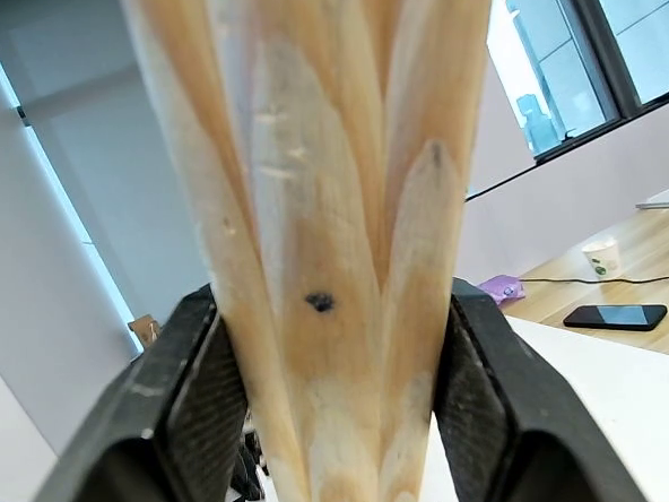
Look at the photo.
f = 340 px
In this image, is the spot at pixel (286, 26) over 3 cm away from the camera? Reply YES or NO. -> YES.
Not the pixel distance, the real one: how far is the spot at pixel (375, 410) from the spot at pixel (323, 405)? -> Roughly 1.1 cm.
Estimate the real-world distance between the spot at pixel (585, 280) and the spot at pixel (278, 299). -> Roughly 106.9 cm.
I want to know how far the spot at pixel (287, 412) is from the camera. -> Roughly 7.4 cm.
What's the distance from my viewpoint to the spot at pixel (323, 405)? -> Roughly 7.1 cm.
